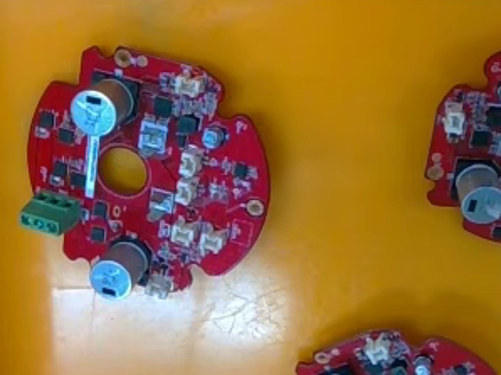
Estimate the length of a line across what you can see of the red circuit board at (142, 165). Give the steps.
Actual size: about 9.0 cm
Opposite edges: (32, 123), (264, 213)
Size in the image = sqrt((264 - 32)^2 + (213 - 123)^2) = 249 px
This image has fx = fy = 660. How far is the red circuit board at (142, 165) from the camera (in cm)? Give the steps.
Depth = focal length * actual size / size in the image = 660 * 9.0 / 249 = 23.9 cm
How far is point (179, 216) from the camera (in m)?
0.242
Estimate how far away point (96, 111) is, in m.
0.218
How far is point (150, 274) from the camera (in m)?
0.251
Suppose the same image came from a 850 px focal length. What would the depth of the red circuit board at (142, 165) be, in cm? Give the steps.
Depth = focal length * actual size / size in the image = 850 * 9.0 / 249 = 30.7 cm
